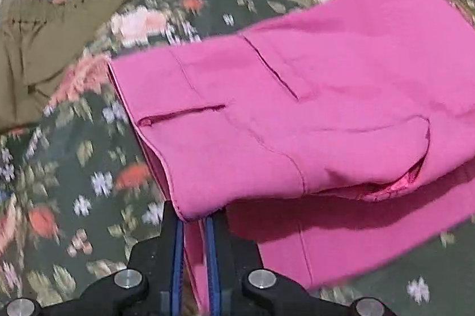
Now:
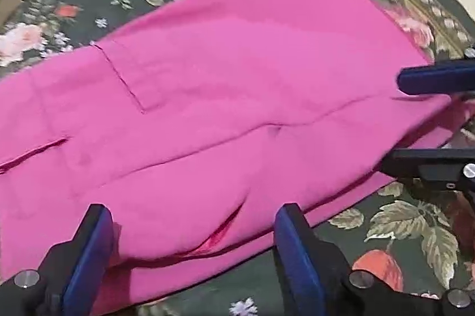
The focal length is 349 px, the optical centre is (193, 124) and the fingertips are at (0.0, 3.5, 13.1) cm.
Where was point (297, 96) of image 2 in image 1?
[430, 101]
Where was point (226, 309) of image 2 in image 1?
[404, 288]
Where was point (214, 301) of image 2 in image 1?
[393, 281]
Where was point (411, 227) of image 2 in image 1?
out of view
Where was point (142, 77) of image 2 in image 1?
[290, 69]
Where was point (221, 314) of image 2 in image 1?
[401, 293]
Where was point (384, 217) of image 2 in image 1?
out of view
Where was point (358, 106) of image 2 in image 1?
out of view
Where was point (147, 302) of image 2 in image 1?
[329, 284]
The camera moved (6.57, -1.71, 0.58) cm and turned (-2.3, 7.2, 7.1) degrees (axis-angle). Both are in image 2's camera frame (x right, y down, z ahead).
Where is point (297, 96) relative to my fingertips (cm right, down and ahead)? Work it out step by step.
Match in image 1: (430, 101)
Lens distortion: too large to triangulate
Estimated depth ≈ 19.2 cm
Right of the camera ≈ 5.9 cm
Down from the camera ≈ -1.6 cm
From the fingertips = (right, down, depth) - fingertips = (5.9, -1.6, 19.2) - (0.0, 3.5, 13.1) = (5.9, -5.1, 6.1) cm
Between the fingers? no
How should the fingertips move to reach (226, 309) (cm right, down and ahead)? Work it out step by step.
Match in image 1: (404, 288)
Lens distortion: too large to triangulate
Estimated depth ≈ 11.8 cm
Right of the camera ≈ 1.2 cm
Down from the camera ≈ 7.0 cm
From the fingertips = (right, down, depth) - fingertips = (1.2, 7.0, 11.8) - (0.0, 3.5, 13.1) = (1.2, 3.5, -1.3) cm
Between the fingers? no
